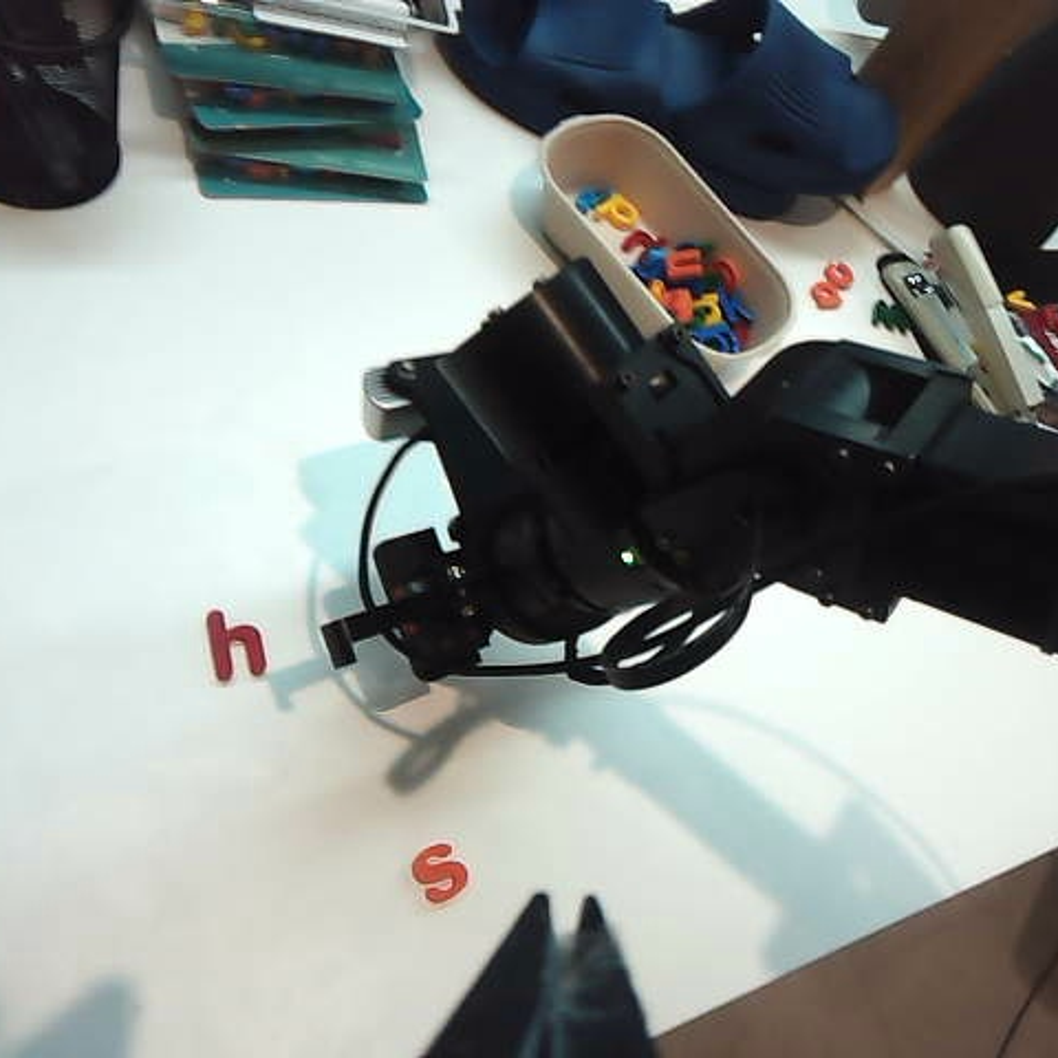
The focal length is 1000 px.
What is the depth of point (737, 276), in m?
0.67
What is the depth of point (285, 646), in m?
0.45
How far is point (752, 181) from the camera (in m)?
0.72
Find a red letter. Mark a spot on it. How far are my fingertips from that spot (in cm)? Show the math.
Where the fingertips would meet: at (562, 933), depth ≈ 9.5 cm
Red letter: at (444, 876), depth ≈ 43.7 cm
Forward = object depth - fingertip depth = 43.7 - 9.5 = 34.2 cm
Right of the fingertips ≈ -8.5 cm
Down from the fingertips ≈ 11.2 cm
Straight-line distance = sqrt(forward^2 + right^2 + down^2) = sqrt(34.2^2 + (-8.5)^2 + 11.2^2) = 37.0 cm
